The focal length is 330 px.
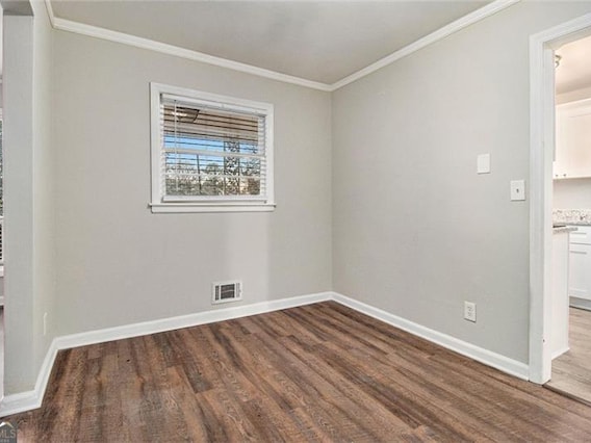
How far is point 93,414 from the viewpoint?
1.68 meters

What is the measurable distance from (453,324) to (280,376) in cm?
138

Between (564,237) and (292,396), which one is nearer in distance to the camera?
(292,396)

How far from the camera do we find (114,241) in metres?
2.60

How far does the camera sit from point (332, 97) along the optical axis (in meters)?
3.76

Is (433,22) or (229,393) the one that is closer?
(229,393)

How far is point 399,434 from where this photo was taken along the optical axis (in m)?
1.59

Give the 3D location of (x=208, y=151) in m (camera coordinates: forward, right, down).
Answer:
(3.08, -0.82, -0.66)

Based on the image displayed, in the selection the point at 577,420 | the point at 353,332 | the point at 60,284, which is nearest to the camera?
the point at 577,420

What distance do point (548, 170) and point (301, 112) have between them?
2291 mm

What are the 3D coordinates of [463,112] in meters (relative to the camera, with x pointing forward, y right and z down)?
(2.43, 1.22, -0.79)

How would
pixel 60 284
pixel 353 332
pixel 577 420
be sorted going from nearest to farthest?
pixel 577 420
pixel 60 284
pixel 353 332

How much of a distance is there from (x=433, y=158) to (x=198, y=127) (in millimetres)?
2063

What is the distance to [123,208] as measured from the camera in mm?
2628

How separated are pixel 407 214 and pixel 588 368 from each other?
1.56 meters

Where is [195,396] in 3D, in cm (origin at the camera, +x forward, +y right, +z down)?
(186, -57, 100)

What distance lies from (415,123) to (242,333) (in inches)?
90.5

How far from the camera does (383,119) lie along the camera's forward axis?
311cm

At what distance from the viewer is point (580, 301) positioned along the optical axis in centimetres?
362

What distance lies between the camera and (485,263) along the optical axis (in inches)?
91.7

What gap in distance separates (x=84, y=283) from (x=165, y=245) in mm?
657

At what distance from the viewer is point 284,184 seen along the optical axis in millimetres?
3478

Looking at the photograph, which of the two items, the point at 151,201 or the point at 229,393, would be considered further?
the point at 151,201
